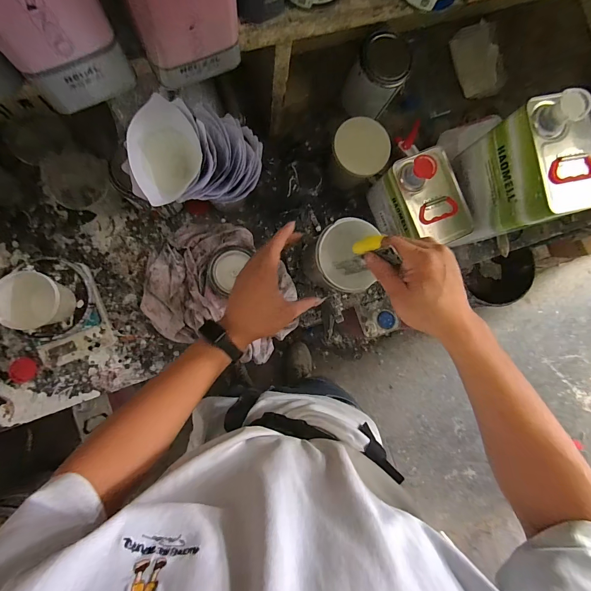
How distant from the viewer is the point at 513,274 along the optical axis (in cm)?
121.9

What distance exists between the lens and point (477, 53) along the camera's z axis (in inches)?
28.21

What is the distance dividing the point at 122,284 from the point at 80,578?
0.539m

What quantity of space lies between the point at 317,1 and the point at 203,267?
448 millimetres

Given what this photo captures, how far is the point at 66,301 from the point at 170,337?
19.4 centimetres

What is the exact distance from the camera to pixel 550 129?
0.476 meters

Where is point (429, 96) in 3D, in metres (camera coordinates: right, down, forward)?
(0.334, -0.497, 0.801)

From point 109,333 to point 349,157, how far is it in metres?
0.578

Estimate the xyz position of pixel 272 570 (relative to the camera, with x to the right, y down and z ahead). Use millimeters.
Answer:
(-14, 176, 206)

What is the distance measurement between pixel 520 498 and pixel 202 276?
573 mm

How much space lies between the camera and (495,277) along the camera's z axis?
1268 millimetres

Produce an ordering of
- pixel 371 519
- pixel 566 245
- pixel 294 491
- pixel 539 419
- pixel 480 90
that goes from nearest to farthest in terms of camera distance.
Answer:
pixel 371 519, pixel 294 491, pixel 539 419, pixel 480 90, pixel 566 245

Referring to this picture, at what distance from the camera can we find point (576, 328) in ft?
5.233

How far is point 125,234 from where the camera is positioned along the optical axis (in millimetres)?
662

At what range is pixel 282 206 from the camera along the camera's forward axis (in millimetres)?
734

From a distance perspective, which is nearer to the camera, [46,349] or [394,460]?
[46,349]

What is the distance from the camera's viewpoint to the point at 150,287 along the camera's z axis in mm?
604

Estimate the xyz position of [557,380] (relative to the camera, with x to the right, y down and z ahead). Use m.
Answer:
(1.279, 0.413, 1.570)

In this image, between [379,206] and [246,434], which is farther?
[379,206]

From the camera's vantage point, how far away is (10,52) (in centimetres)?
30.2

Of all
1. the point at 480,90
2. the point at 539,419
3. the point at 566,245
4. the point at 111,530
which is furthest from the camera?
the point at 566,245

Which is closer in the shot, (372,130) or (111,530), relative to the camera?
(111,530)

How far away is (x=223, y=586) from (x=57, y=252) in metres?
0.665
